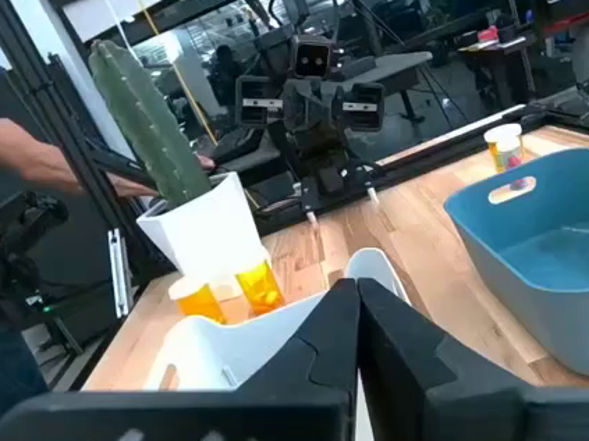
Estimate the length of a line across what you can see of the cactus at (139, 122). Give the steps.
True size ≈ 6.7 cm
Edges: (122, 133), (167, 107)
Apparent size = √((167 - 122)² + (133 - 107)²) = 52 px
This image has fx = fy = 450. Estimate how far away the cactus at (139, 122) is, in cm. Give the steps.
Depth = focal length · true size / apparent size = 450 · 6.7 / 52 = 58.0 cm
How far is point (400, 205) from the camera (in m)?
0.665
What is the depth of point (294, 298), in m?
0.529
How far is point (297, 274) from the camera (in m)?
0.585
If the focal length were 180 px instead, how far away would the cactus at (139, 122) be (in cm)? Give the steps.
Depth = focal length · true size / apparent size = 180 · 6.7 / 52 = 23.2 cm
